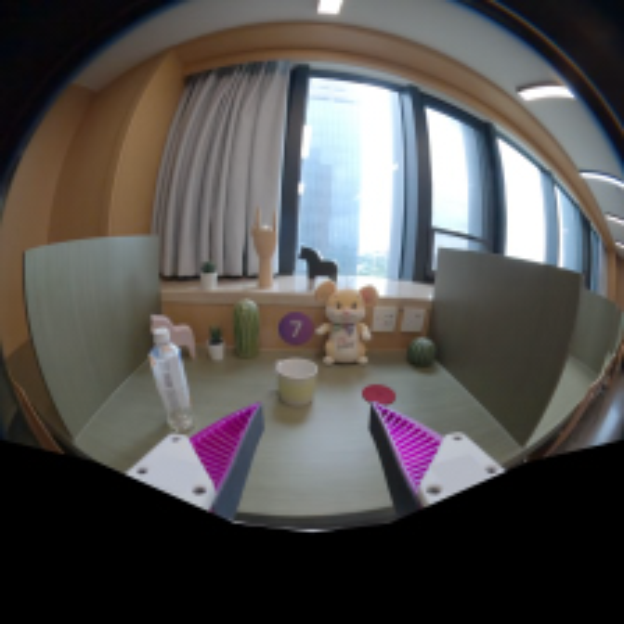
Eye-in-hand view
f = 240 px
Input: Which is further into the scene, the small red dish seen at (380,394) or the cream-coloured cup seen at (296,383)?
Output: The small red dish
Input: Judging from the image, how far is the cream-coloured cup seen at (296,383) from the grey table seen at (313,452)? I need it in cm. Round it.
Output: 16 centimetres
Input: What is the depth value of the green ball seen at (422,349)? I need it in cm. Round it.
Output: 73 centimetres
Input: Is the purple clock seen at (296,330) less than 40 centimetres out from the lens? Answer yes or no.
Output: No
